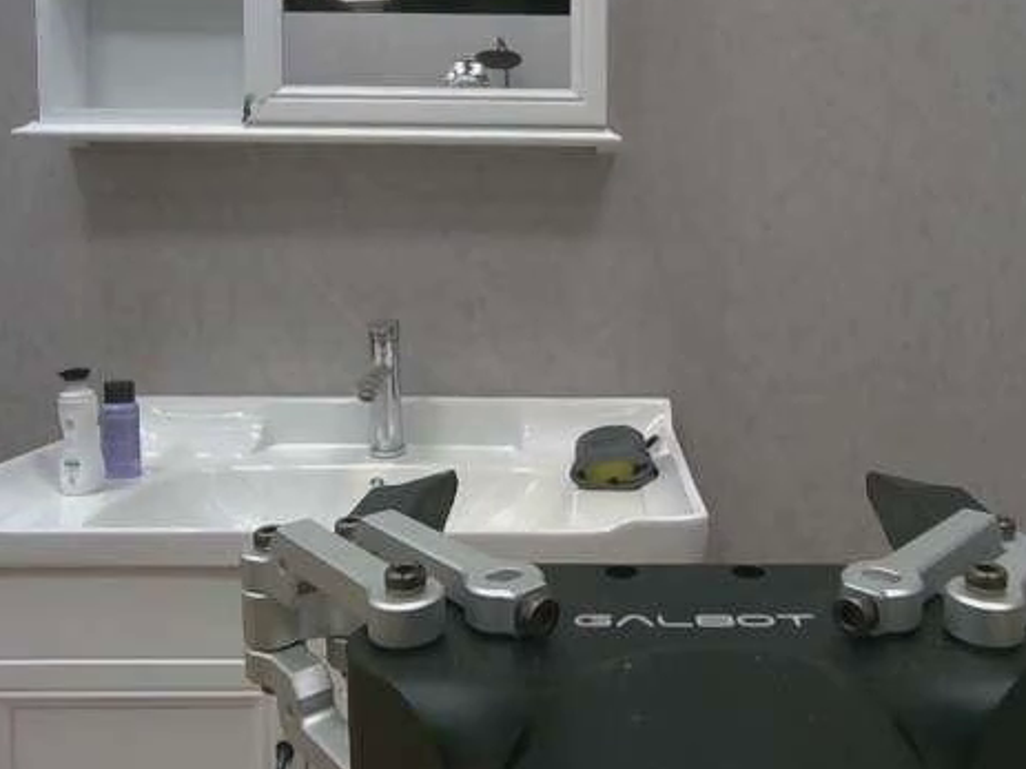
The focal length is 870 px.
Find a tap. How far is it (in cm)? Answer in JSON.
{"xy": [377, 388], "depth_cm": 109.3}
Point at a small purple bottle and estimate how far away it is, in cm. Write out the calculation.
Location: (122, 448)
Opposite edges: (120, 382), (120, 477)
Size in the image = 477 - 382 = 95 px
Real size ~ 11.8 cm
Depth = focal length * real size / size in the image = 870 * 11.8 / 95 = 108.1 cm
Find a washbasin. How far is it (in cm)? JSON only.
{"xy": [236, 466], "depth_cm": 114.7}
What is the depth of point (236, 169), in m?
1.231
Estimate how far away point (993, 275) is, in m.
1.299
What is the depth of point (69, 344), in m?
1.239
